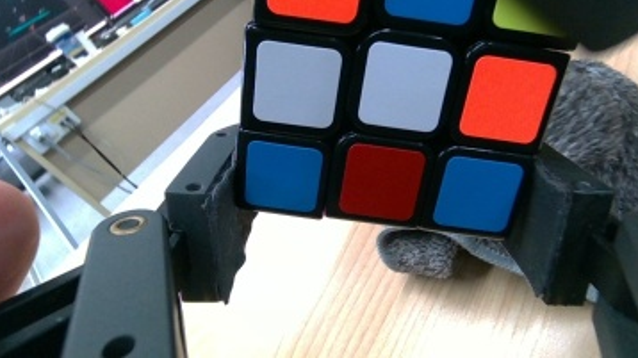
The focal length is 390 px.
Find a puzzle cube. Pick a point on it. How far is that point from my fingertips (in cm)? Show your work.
Where the fingertips would meet: at (361, 150), depth ≈ 11.2 cm
Puzzle cube: at (384, 72), depth ≈ 7.6 cm
Forward = object depth − fingertip depth = 7.6 − 11.2 = -3.6 cm
Right of the fingertips ≈ 0.1 cm
Down from the fingertips ≈ -1.6 cm
Straight-line distance = √(forward² + right² + down²) = √((-3.6)² + 0.1² + (-1.6)²) = 3.9 cm
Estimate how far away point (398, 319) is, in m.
0.19
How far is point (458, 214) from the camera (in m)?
0.09
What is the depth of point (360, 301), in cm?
20.6
